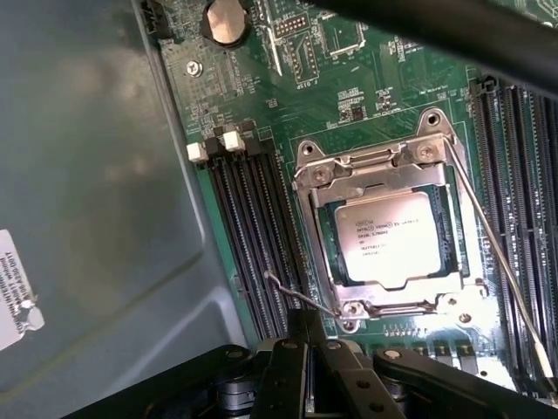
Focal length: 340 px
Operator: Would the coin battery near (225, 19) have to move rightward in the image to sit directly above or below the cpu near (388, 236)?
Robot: yes
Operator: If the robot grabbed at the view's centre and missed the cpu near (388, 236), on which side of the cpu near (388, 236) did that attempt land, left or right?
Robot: left
